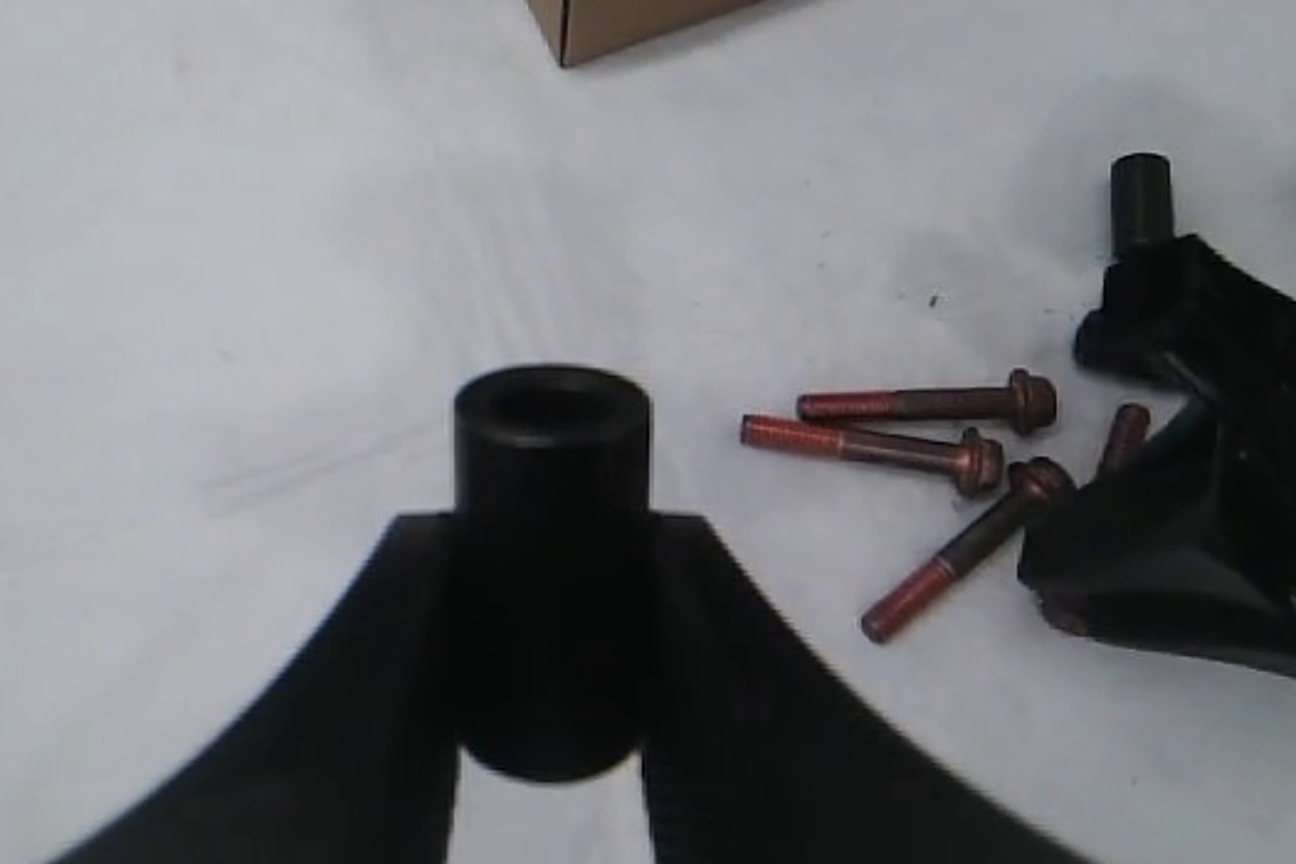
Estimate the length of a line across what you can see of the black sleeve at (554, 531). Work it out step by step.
Physical size ≈ 3.7 cm
Endpoints: (536, 781), (567, 367)
Size in the image = √((567 − 536)² + (781 − 367)²) = 415 px
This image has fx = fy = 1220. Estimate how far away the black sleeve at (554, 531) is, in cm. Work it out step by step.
Distance from the camera = focal length × physical size ÷ size in the image = 1220 × 3.7 ÷ 415 = 10.9 cm
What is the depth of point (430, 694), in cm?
9.3
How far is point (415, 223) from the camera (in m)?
0.383
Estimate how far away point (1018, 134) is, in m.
0.401
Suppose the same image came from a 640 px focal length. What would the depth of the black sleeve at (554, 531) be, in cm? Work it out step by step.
Distance from the camera = focal length × physical size ÷ size in the image = 640 × 3.7 ÷ 415 = 5.7 cm
